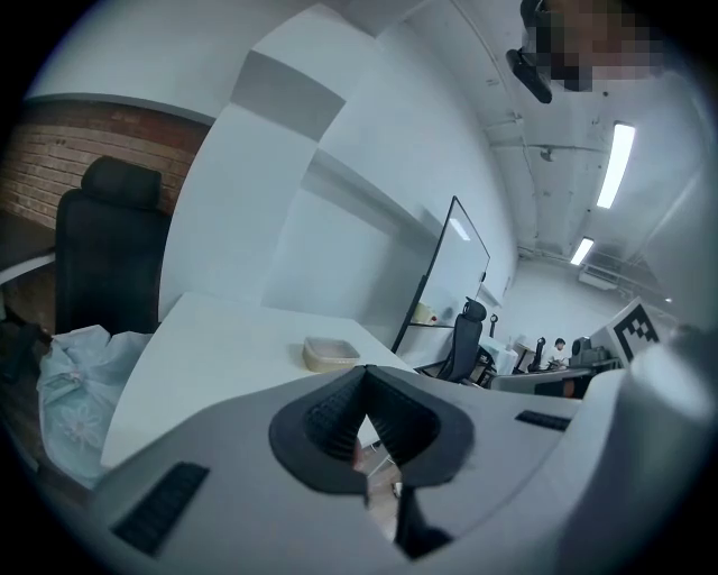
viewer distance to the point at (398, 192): 0.884 m.
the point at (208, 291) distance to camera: 0.501 m.
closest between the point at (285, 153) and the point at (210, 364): The point at (210, 364).
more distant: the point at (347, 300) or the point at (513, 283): The point at (513, 283).
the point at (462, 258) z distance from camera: 1.210 m.
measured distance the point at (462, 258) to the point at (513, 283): 4.422 m.
